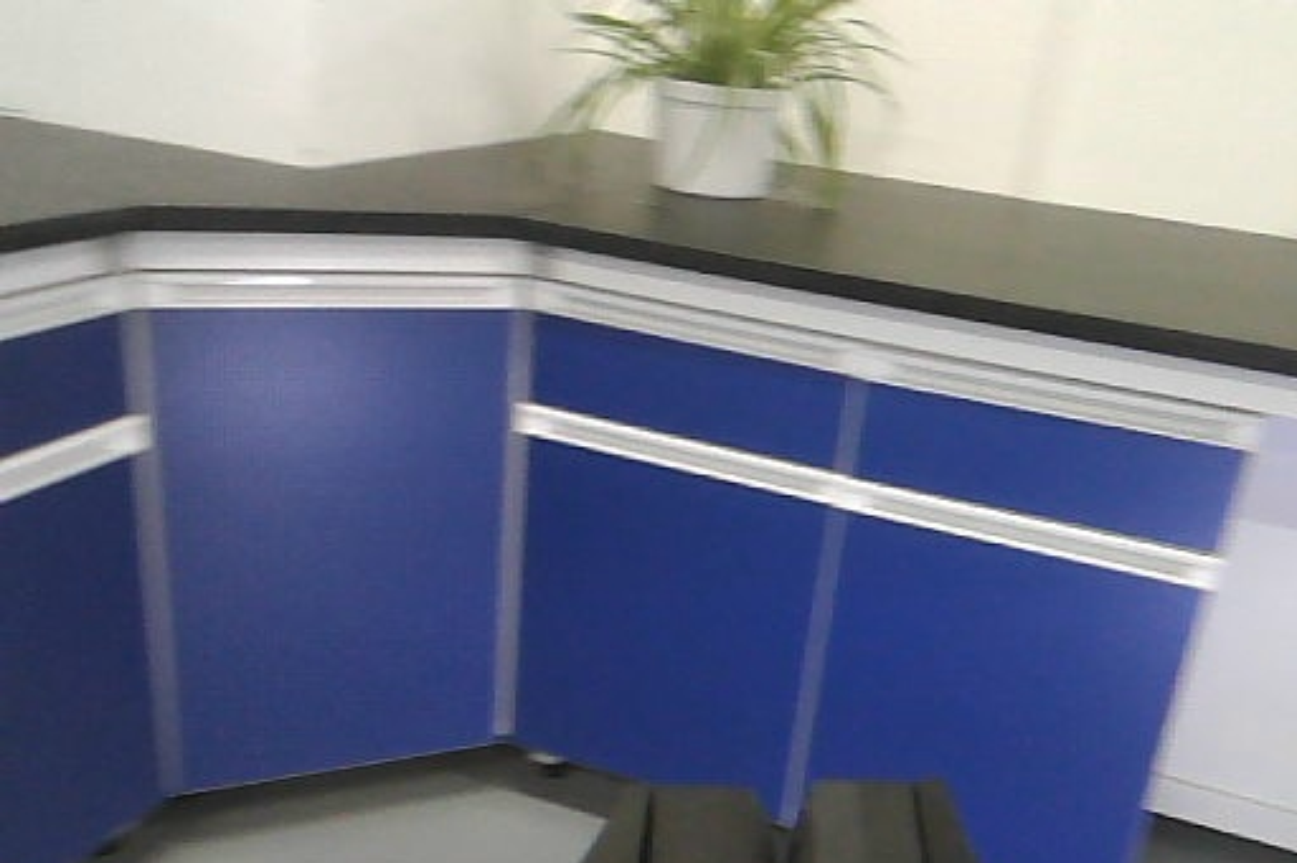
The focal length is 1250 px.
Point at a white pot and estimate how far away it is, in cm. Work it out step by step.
Position in the image: (717, 130)
Edges: (656, 136), (780, 149)
Apparent size = sqrt((780 - 656)^2 + (149 - 136)^2) = 125 px
Physical size: about 15.7 cm
Depth = focal length * physical size / apparent size = 1250 * 15.7 / 125 = 157.0 cm
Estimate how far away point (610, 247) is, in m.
1.33
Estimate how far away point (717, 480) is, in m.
1.41
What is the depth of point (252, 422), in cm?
134.7
